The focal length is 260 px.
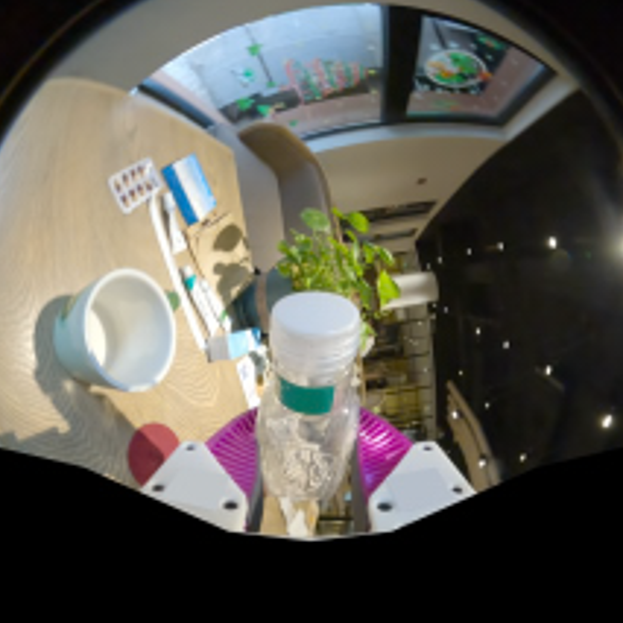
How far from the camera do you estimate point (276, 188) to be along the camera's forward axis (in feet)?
4.305

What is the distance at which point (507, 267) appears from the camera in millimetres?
2609

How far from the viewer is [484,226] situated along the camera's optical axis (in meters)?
2.970

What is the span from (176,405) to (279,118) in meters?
1.568

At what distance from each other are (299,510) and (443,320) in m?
5.394

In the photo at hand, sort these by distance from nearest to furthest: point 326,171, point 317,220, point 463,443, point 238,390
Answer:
point 317,220 → point 238,390 → point 326,171 → point 463,443

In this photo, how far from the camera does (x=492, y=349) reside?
3237 mm

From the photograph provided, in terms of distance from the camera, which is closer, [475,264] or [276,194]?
[276,194]

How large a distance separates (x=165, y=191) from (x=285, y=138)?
1046mm

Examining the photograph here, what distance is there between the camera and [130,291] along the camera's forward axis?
15.9 cm

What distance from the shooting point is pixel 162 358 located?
0.564ft

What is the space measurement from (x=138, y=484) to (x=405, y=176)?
9.179 ft

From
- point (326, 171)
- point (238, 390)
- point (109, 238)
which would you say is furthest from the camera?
point (326, 171)

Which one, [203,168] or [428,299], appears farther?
[428,299]

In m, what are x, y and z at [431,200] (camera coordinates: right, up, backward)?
(1.768, 1.632, -3.215)

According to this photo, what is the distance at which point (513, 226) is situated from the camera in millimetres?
2256

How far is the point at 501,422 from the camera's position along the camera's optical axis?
111.93 inches

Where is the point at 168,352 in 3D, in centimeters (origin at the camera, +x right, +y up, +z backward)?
(-11.1, -3.2, -17.5)

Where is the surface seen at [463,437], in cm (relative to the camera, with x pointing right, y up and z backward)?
(307.8, -255.2, -401.7)

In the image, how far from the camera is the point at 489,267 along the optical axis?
3068 mm

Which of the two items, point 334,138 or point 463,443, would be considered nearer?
point 334,138

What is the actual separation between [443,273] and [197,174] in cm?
535.7

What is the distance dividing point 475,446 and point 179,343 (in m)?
5.094
